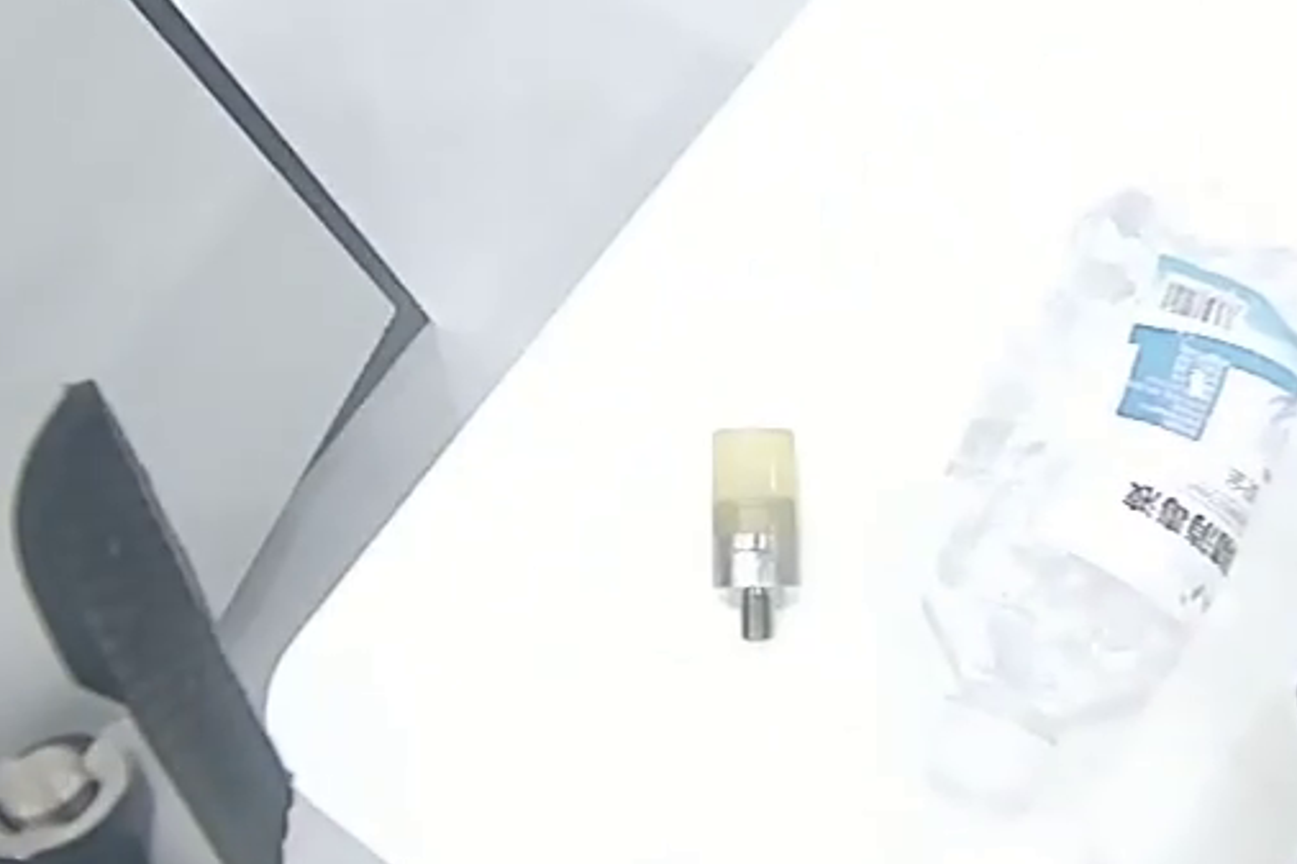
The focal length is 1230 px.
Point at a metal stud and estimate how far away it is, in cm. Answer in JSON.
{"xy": [754, 529], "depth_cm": 34.5}
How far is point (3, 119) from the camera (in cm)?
54.9
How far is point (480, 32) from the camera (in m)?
1.127
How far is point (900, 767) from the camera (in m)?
0.348
